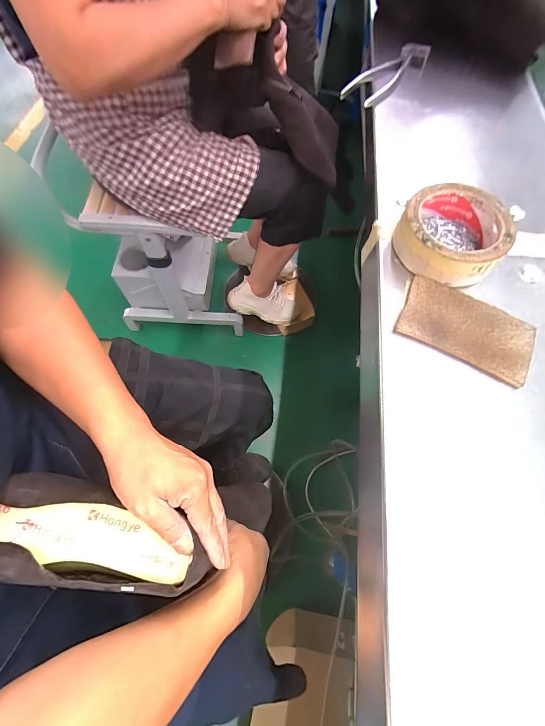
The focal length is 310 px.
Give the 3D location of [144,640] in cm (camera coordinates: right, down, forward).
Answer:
(-10.5, 22.9, 25.7)

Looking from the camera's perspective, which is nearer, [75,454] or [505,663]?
[505,663]

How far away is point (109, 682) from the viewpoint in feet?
0.74

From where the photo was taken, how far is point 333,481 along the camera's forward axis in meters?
0.89

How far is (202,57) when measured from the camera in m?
0.52

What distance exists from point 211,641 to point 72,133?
785mm

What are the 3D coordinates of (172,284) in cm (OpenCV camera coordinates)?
(-29.0, -22.7, 90.1)

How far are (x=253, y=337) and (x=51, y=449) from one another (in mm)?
784

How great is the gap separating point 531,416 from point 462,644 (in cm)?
17.8

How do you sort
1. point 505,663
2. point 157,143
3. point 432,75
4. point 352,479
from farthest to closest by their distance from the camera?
point 352,479, point 157,143, point 432,75, point 505,663

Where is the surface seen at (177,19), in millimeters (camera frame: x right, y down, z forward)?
(-141, -513, 465)

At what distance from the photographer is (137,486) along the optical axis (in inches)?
10.69

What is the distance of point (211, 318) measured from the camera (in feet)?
3.32

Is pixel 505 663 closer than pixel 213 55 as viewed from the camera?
Yes

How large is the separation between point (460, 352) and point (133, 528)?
0.34m

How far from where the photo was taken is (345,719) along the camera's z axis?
2.064 feet

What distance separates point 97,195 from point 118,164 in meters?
0.19

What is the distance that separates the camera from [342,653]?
0.70 metres

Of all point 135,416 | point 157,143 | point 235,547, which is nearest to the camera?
point 135,416

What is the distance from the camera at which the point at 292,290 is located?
1.09m

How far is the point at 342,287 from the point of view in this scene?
1315mm

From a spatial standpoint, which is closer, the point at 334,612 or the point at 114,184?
the point at 114,184

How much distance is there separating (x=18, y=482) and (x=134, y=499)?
0.14 m
